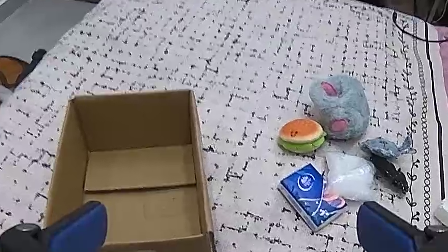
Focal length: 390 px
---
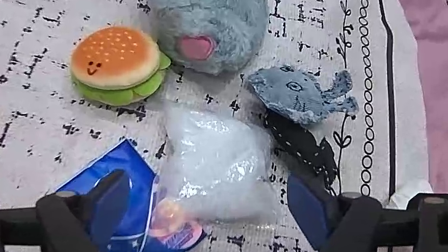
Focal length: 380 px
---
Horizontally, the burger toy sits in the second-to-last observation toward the right.
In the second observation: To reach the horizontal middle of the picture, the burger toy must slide right.
